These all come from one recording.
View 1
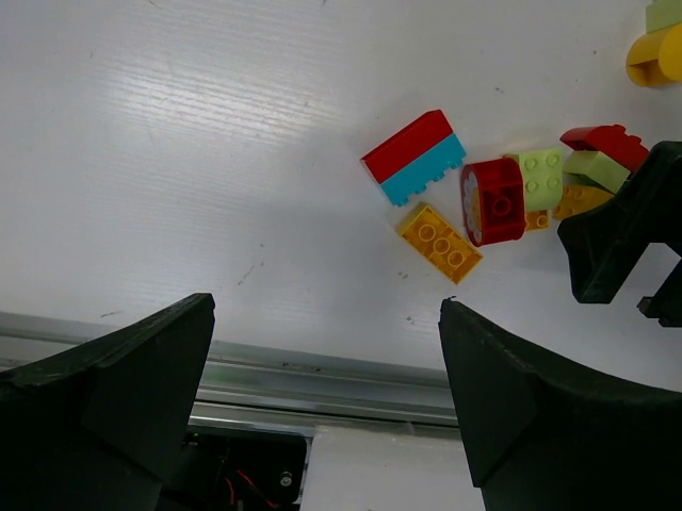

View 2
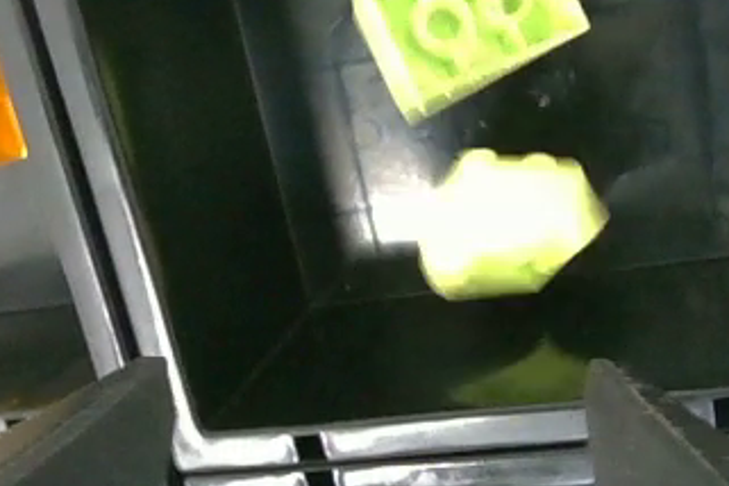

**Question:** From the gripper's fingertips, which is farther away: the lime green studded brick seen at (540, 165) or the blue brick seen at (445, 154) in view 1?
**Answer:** The lime green studded brick

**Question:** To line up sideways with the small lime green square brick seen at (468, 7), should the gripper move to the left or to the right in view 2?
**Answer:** Right

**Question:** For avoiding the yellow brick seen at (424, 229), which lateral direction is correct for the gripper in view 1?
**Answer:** Left

